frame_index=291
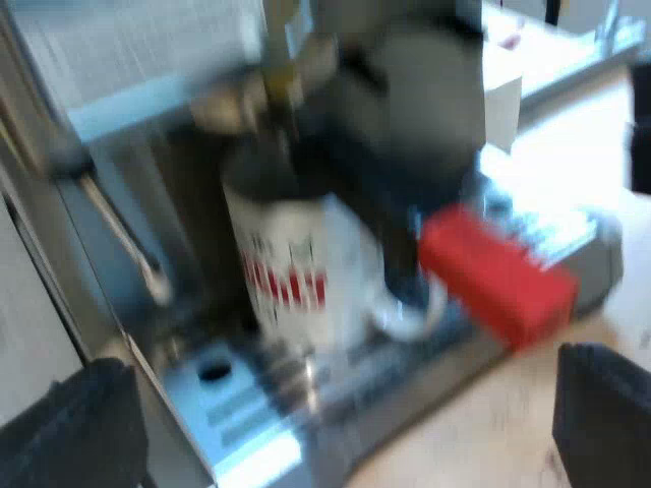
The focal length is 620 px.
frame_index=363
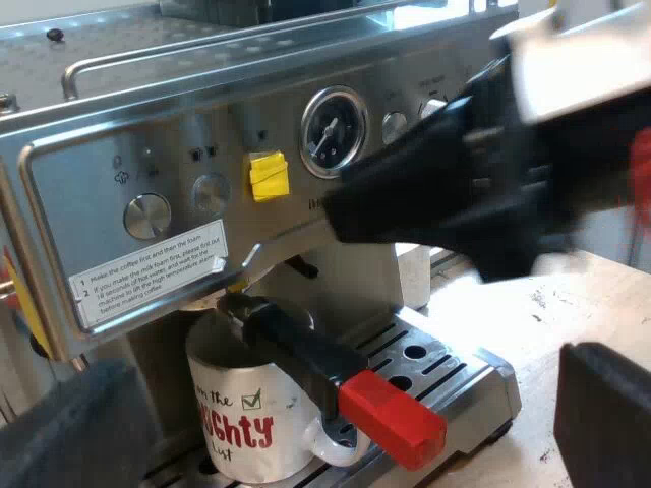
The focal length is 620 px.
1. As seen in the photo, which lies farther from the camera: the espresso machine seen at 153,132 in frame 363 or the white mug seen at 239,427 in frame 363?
the white mug
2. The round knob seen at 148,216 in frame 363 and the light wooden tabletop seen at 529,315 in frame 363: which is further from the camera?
the light wooden tabletop
